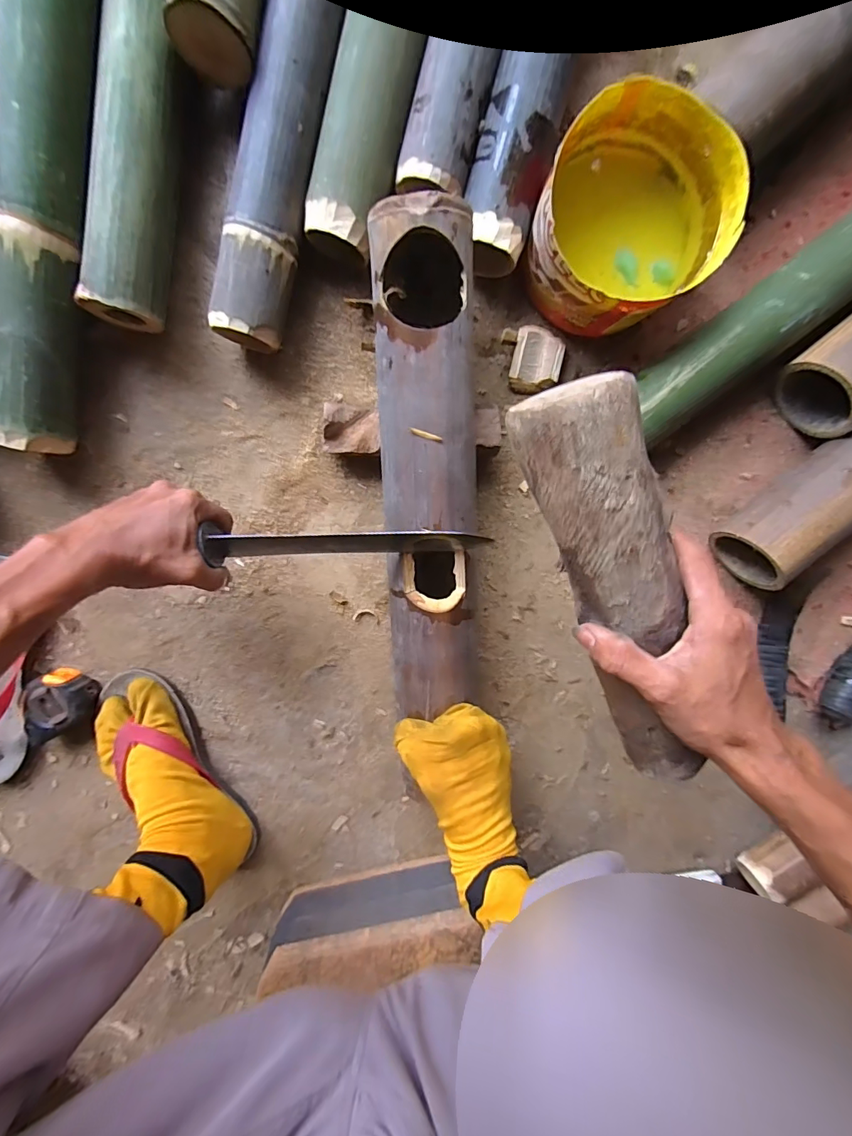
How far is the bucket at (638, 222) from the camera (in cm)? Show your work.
Edges: (630, 76), (628, 327)
Physical size ~ 21.6 cm
Apparent size = sqrt((630 - 628)**2 + (327 - 76)**2) = 251 px
Focal length ~ 470 px
Depth = focal length * physical size / apparent size = 470 * 21.6 / 251 = 40.4 cm
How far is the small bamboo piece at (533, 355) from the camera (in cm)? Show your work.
Edges: (534, 325), (534, 394)
Physical size ~ 6.8 cm
Apparent size = 394 - 325 = 69 px
Depth = focal length * physical size / apparent size = 470 * 6.8 / 69 = 46.3 cm
